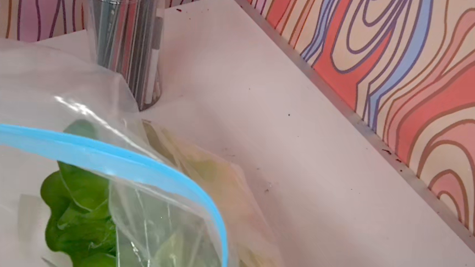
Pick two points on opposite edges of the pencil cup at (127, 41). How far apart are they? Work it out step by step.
Real span ≈ 7.9 cm
Endpoints: (90, 43), (160, 41)
Apparent span = √((160 - 90)² + (43 - 41)²) = 70 px
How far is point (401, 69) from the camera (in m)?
0.452
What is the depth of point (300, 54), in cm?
58.3
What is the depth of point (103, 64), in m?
0.427
